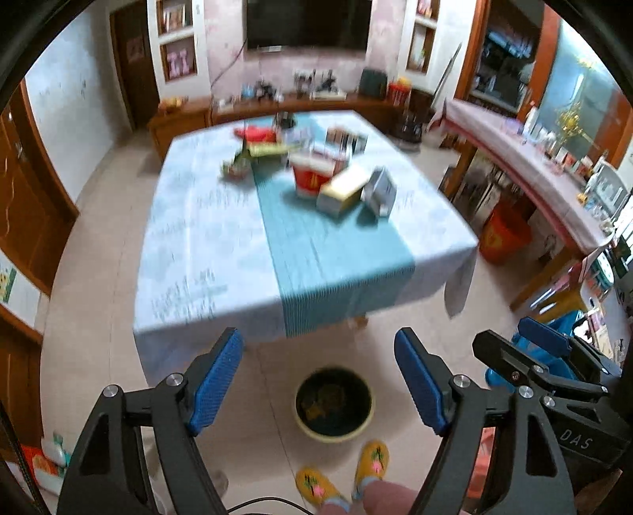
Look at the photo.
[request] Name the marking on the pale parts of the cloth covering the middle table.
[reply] Script-like writing
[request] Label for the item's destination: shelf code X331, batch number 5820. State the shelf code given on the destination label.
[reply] X331
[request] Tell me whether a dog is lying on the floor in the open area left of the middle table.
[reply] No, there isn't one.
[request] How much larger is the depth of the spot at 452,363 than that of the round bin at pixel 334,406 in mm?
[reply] 123 mm
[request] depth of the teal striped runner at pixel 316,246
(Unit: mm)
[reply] 388 mm
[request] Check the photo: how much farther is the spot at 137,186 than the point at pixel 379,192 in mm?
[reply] 1103 mm
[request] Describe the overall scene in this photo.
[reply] A tiled room has a cloth-covered table in the middle, with boxes and other small items piled on it. A dark screen hangs on the far wall above a wooden cabinet, and another covered table stands on the right. Black gripper arms with blue pads and a person's feet in slippers are visible near the bottom.
